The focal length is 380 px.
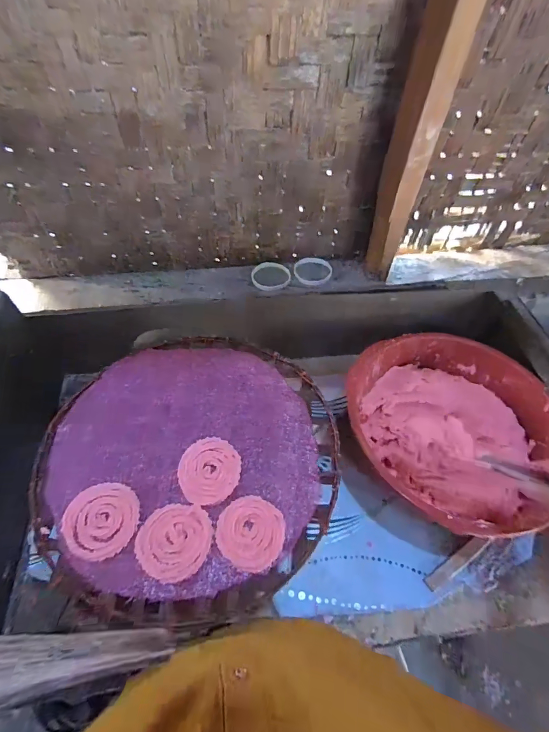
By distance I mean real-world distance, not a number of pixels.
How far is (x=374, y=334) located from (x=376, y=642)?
1.936ft

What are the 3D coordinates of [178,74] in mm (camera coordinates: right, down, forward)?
(-144, -436, 568)

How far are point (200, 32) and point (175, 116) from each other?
12.0cm

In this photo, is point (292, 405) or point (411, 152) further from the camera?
point (411, 152)

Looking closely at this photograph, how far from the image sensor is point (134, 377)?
56.0 cm

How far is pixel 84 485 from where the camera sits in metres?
0.469

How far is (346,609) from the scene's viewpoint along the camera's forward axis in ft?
1.896

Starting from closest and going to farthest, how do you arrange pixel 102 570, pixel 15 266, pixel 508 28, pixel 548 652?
pixel 102 570 → pixel 508 28 → pixel 15 266 → pixel 548 652

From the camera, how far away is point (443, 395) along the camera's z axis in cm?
72.7

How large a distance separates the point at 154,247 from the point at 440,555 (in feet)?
2.678

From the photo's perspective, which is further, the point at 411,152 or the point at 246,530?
the point at 411,152

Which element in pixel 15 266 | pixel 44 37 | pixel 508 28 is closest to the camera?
pixel 44 37

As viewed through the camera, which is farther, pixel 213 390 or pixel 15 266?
pixel 15 266

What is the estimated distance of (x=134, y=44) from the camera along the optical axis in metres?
0.531

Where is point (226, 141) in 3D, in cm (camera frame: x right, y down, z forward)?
(-8.4, -39.3, 66.3)

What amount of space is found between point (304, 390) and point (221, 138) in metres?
0.463

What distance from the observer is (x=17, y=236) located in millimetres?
779

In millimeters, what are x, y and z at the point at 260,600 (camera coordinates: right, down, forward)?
(-15, 253, 409)

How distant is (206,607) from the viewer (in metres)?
0.405

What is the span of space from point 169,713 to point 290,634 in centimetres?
11.7

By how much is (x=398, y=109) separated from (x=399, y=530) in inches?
28.54

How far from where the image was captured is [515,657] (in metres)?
1.132

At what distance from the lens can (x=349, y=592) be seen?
0.593 m
